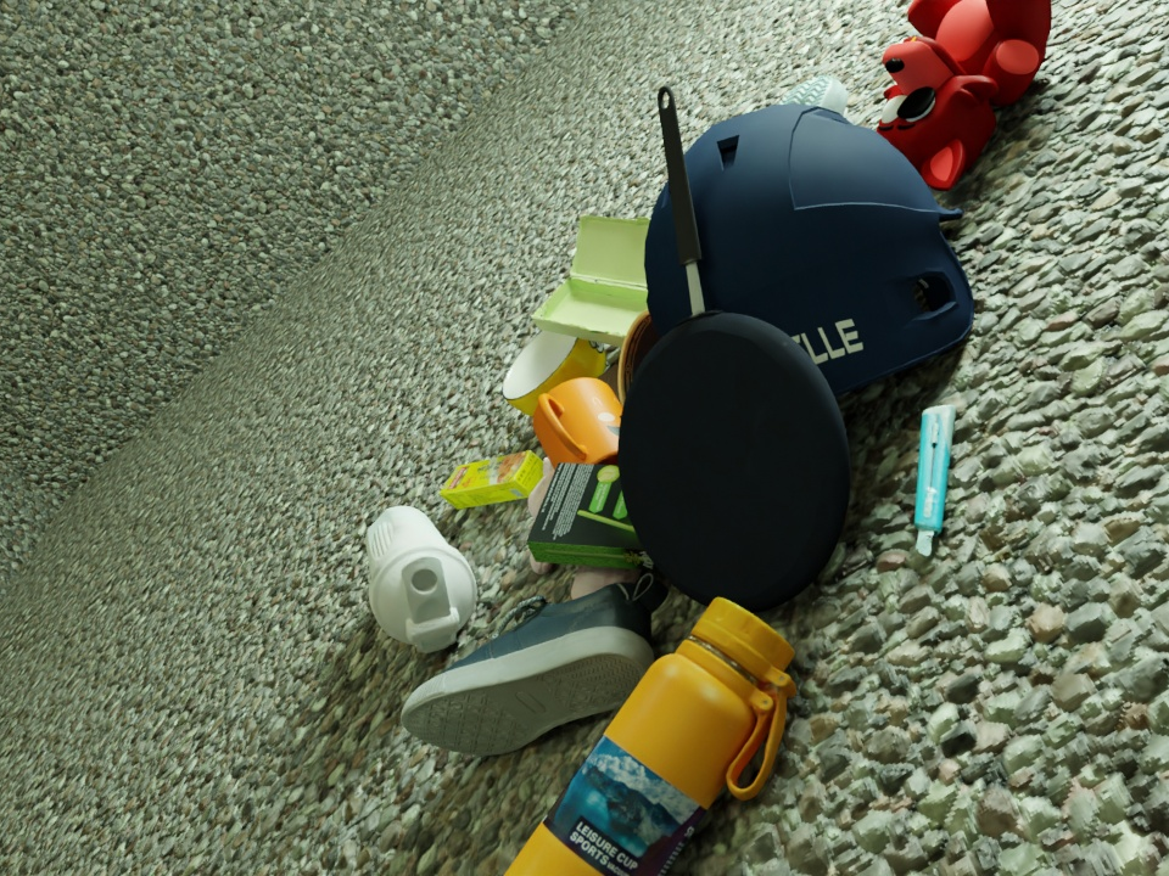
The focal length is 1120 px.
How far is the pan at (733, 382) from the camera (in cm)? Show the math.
Opposite edges: (671, 91), (671, 581)
Real span across the view ≈ 32.5 cm
Span in pixels = 581 - 91 = 490 px
Distance from the camera = focal length · real span / span in pixels = 1120 · 32.5 / 490 = 74.3 cm
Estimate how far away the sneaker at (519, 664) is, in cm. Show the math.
Opposite edges: (402, 708), (663, 601)
Real span across the view ≈ 20.8 cm
Span in pixels = √((663 - 402)² + (708 - 601)²) = 282 px
Distance from the camera = focal length · real span / span in pixels = 1120 · 20.8 / 282 = 82.6 cm
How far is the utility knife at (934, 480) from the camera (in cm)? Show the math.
Opposite edges: (940, 405), (923, 556)
Real span across the view ≈ 9.6 cm
Span in pixels = √((940 - 923)² + (556 - 405)²) = 152 px
Distance from the camera = focal length · real span / span in pixels = 1120 · 9.6 / 152 = 70.7 cm
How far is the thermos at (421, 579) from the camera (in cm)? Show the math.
Opposite edges: (419, 510), (419, 651)
Real span across the view ≈ 13.7 cm
Span in pixels = 651 - 510 = 141 px
Distance from the camera = focal length · real span / span in pixels = 1120 · 13.7 / 141 = 108.8 cm
